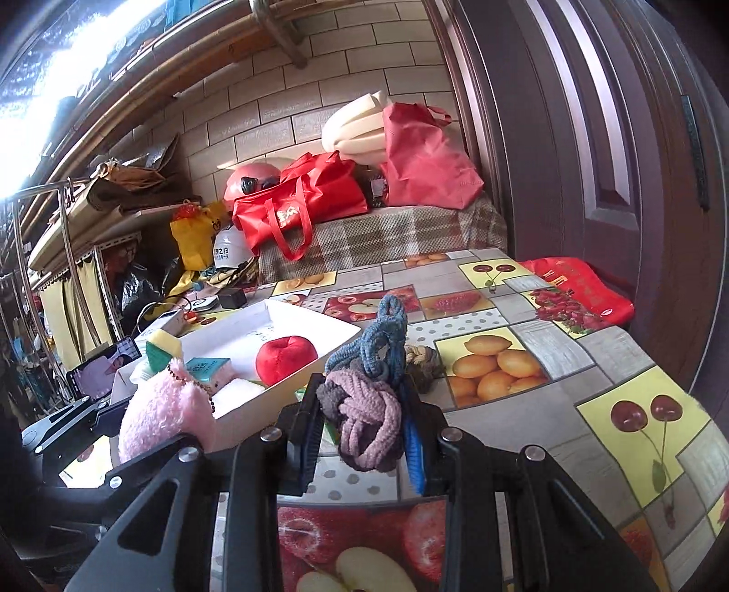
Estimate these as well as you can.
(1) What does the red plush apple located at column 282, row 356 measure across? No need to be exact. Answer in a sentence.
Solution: The real-world width of the red plush apple located at column 282, row 356 is close to 6 centimeters.
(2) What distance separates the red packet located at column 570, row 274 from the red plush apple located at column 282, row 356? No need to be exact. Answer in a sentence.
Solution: The segment joining the red packet located at column 570, row 274 and the red plush apple located at column 282, row 356 has a length of 70 centimeters.
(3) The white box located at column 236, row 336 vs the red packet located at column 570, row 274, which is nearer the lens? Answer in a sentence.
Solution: Of the white box located at column 236, row 336 and the red packet located at column 570, row 274, the one in front from the camera's view is the white box.
